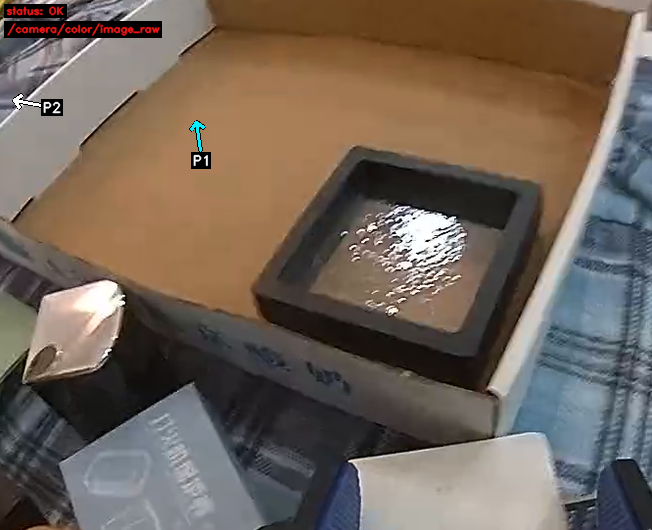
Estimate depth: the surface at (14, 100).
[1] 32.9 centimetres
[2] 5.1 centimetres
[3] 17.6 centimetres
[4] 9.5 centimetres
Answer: 1
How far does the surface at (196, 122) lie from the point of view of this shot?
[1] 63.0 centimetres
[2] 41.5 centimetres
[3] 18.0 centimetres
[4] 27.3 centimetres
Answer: 4
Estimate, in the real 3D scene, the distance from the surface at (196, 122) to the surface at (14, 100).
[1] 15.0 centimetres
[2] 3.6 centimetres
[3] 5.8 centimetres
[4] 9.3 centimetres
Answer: 1
